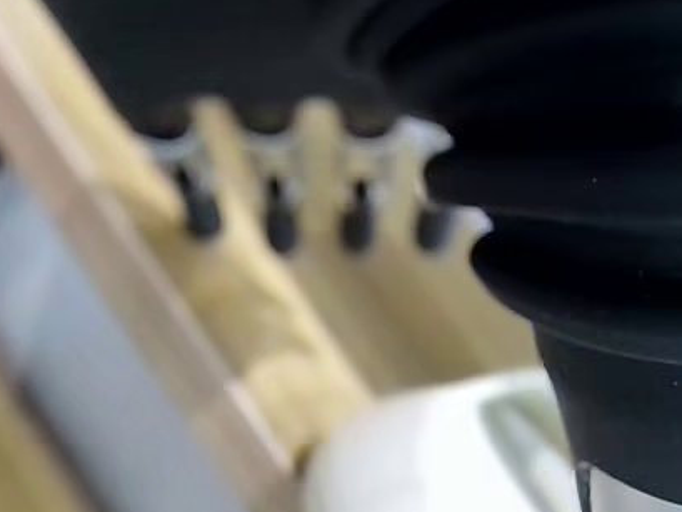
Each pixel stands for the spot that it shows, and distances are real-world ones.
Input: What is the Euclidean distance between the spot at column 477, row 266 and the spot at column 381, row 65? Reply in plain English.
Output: The distance from the spot at column 477, row 266 to the spot at column 381, row 65 is 3.5 cm.
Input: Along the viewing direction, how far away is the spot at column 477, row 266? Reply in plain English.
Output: From the lens, the spot at column 477, row 266 is about 9.1 cm away.
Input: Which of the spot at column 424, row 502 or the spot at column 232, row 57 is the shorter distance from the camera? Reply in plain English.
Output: Comparing the spot at column 424, row 502 and the spot at column 232, row 57, the smaller distance from the camera belongs to the spot at column 232, row 57.
